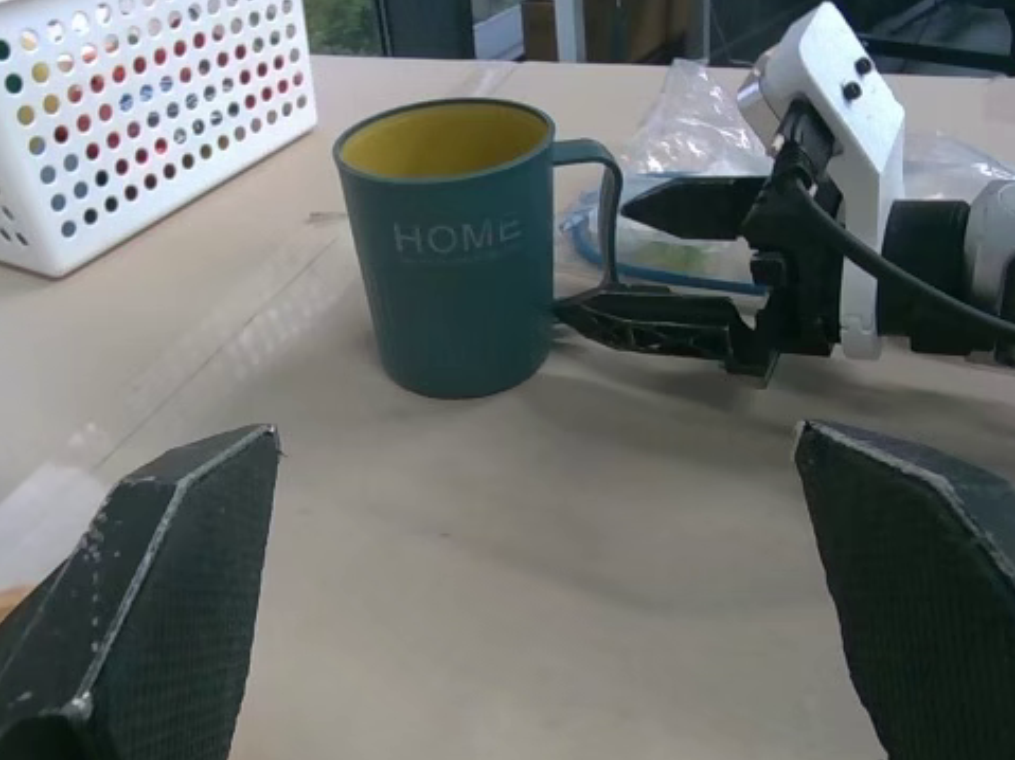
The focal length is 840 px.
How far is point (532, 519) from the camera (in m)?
0.277
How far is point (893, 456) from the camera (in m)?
0.082
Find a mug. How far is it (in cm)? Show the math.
Position in the image: (435, 308)
Edge pixels: (462, 100), (526, 378)
Apparent size = sqrt((526 - 462)^2 + (378 - 100)^2) = 285 px
Actual size: about 11.1 cm
Depth = focal length * actual size / apparent size = 840 * 11.1 / 285 = 32.7 cm
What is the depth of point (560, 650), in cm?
23.5
